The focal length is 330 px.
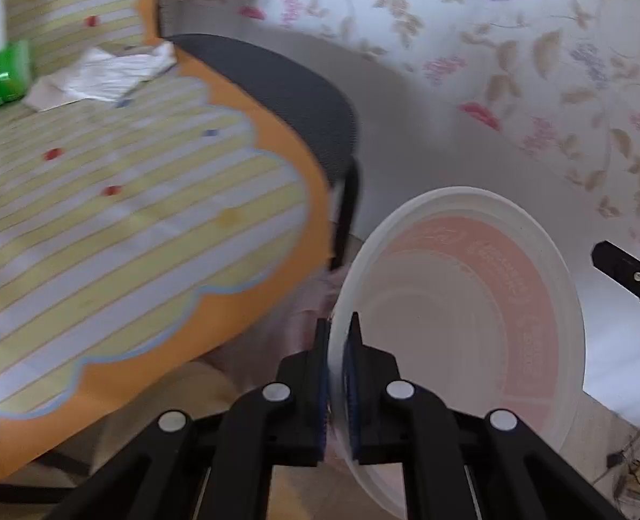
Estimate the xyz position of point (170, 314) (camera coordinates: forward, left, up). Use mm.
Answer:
(151, 74, -27)

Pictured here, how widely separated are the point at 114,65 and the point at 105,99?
69 mm

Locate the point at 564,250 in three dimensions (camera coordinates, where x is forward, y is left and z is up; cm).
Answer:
(49.2, -45.1, 1.3)

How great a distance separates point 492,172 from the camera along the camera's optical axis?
1.607 ft

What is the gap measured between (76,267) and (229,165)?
10.6 cm

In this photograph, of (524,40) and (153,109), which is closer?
(153,109)

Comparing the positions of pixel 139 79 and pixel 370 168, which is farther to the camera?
pixel 370 168

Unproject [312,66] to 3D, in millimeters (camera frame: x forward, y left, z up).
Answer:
(541, 17, 358)

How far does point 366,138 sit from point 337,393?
22.21 inches

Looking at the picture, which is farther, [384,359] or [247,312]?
[247,312]

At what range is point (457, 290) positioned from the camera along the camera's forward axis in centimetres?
16.3

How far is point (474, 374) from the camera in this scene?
165mm

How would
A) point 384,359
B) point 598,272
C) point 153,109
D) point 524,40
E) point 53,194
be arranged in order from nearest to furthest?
1. point 384,359
2. point 53,194
3. point 153,109
4. point 524,40
5. point 598,272

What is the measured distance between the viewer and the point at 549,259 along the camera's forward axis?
0.458ft

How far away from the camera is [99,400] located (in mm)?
131

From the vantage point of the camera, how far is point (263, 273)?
0.616 ft

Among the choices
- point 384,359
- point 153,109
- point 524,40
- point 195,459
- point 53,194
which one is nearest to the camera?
point 195,459

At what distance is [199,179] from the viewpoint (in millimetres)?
177

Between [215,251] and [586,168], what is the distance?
0.537m

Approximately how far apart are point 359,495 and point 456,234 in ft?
1.768

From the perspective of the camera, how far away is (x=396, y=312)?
16.0 centimetres

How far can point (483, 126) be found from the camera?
44.8 cm

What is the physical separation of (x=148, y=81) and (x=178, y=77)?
29mm
